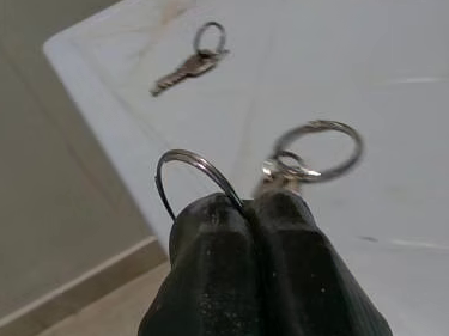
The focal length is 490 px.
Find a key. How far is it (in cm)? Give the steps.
Position in the image: (200, 62)
Opposite edges: (155, 85), (218, 53)
Size in the image = √((218 - 155)² + (85 - 53)²) = 71 px
Real size ≈ 5.3 cm
Depth = focal length · real size / size in the image = 490 · 5.3 / 71 = 36.6 cm
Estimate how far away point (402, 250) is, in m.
0.184
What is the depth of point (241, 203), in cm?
10.7
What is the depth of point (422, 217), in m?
0.193
